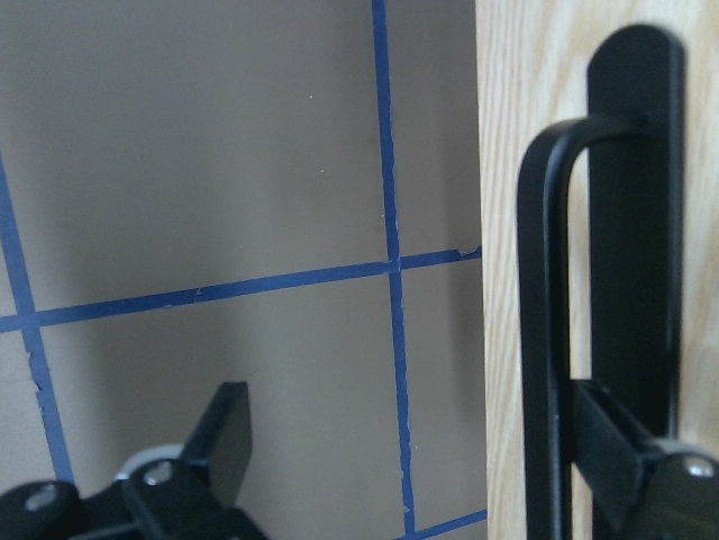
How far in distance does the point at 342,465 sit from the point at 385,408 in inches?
2.19

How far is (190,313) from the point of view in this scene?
0.352 m

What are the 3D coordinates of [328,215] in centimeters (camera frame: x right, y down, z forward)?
(-2.8, -3.7, 36.9)

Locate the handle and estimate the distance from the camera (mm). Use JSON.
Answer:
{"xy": [539, 338], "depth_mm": 138}

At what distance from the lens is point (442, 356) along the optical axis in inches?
16.61

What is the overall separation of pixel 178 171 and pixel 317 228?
0.321 feet

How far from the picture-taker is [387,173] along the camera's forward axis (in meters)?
0.377

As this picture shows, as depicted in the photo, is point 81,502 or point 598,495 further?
point 598,495

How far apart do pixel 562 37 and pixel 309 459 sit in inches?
13.21

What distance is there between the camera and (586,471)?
0.130 m

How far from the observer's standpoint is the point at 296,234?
0.364m

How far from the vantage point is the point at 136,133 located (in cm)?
32.0

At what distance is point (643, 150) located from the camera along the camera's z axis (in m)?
0.153

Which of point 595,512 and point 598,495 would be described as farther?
point 595,512

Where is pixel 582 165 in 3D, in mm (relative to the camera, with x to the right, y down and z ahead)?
(72, -34, 176)

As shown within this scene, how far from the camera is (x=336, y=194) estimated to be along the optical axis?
367mm

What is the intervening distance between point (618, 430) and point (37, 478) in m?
0.367

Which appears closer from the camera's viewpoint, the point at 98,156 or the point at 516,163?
the point at 516,163
